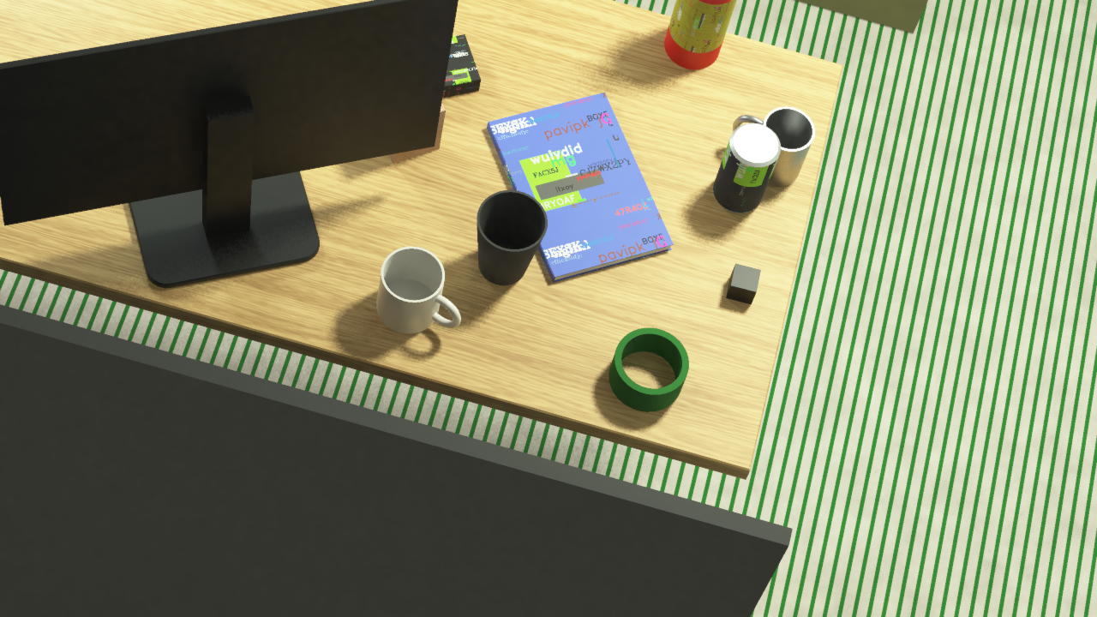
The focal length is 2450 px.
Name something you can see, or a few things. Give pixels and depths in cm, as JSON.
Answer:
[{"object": "monitor", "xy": [221, 128], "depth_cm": 284.6}, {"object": "can", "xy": [746, 167], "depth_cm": 309.2}]

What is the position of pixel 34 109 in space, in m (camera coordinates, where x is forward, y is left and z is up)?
(2.749, 0.577, 0.224)

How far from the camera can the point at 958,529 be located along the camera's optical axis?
4035 millimetres

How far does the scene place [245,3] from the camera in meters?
3.25

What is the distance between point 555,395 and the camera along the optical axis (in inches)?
119.31

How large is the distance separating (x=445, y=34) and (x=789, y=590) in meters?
1.43

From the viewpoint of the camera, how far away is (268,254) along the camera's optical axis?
120.56 inches

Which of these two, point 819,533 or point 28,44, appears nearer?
point 28,44

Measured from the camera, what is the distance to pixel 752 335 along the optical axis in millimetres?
3107

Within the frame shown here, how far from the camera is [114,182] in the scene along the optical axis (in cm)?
293.2

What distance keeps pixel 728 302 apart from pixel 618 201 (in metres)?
0.20

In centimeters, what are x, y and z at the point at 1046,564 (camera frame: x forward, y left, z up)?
(402.5, -81.7, -42.0)

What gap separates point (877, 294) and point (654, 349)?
1244 mm

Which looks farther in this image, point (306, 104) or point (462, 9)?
point (462, 9)

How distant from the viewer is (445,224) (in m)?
3.13

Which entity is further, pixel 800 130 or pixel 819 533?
pixel 819 533

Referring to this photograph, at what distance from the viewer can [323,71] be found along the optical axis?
2.85 meters

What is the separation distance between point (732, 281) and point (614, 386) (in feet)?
0.69
